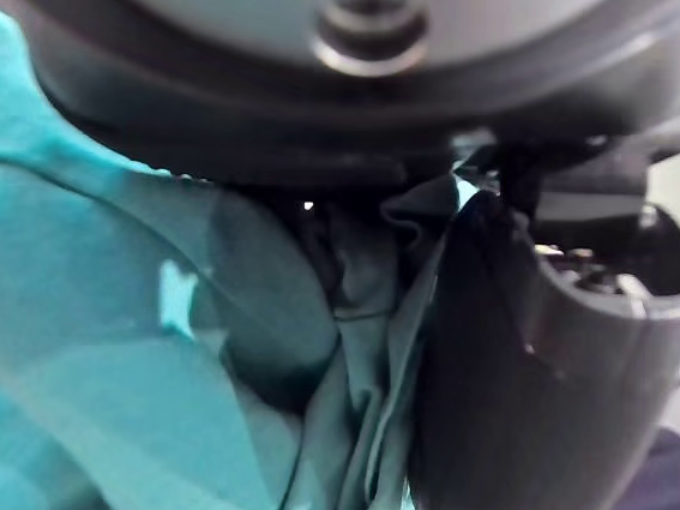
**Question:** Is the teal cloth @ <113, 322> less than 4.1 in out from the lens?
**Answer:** Yep

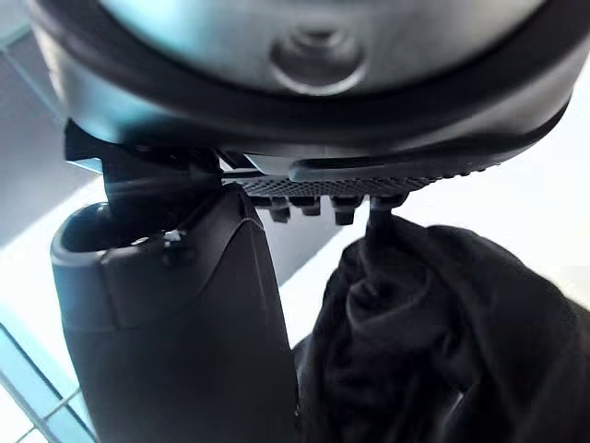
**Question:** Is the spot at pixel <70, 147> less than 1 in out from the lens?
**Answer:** Nope

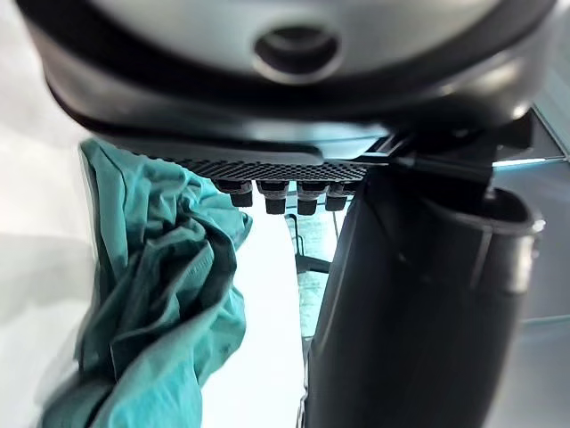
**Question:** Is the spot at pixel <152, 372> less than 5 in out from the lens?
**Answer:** Nope

